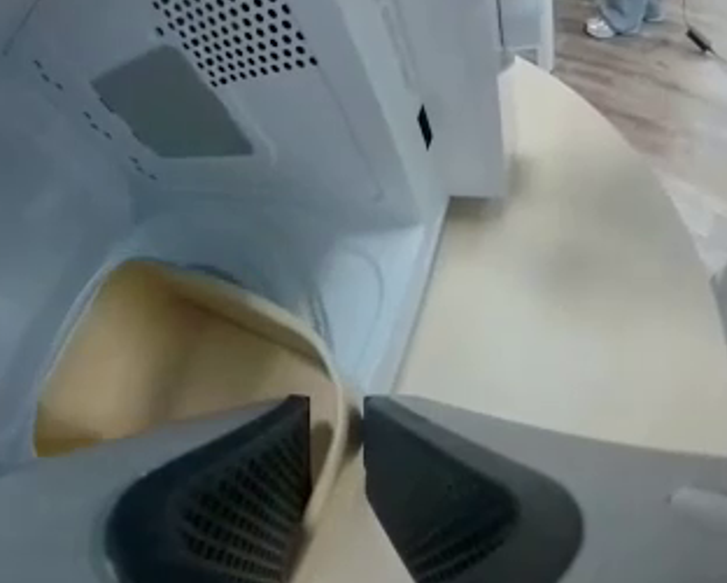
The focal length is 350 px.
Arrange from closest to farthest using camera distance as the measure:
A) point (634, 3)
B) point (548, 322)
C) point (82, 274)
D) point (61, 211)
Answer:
1. point (548, 322)
2. point (61, 211)
3. point (82, 274)
4. point (634, 3)

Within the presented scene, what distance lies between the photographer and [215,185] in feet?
0.710

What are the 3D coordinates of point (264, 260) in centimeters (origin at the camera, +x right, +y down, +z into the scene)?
(-5.8, -1.8, 20.2)

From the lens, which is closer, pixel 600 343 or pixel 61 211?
pixel 600 343

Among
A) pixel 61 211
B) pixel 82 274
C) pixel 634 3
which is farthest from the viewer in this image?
pixel 634 3

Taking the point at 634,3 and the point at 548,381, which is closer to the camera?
the point at 548,381

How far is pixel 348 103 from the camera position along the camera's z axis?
0.116m

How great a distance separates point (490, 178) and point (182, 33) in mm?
171

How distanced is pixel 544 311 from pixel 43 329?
1.209 ft

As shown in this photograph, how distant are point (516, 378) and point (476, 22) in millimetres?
168

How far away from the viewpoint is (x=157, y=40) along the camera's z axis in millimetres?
109

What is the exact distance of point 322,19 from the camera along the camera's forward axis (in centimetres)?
8.6

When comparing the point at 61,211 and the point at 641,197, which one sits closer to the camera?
the point at 641,197

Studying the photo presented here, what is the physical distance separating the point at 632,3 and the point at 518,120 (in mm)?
1678

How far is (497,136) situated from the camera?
16.0cm

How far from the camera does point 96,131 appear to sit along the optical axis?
20.2cm

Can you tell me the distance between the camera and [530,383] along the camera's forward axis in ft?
0.579

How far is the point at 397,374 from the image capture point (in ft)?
0.661

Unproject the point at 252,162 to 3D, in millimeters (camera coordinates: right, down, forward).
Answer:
(-59, -69, 174)

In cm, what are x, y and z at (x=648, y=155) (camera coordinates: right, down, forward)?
(94.5, -40.4, 92.8)

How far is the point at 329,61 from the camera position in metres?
0.101

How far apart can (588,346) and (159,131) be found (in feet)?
0.890

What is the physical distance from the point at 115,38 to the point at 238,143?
8.0 cm
